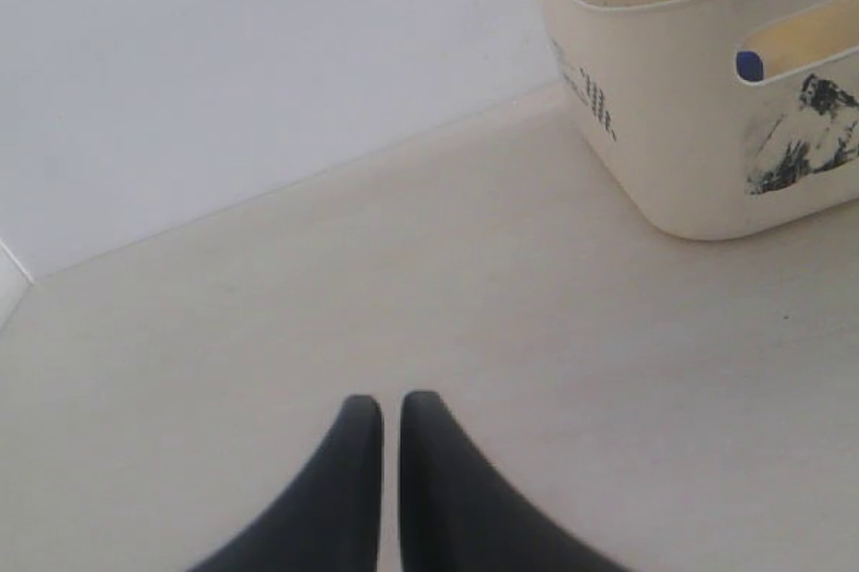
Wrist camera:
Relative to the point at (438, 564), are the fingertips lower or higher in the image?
higher
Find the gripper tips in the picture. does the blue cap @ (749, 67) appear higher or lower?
higher
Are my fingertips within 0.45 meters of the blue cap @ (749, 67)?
yes
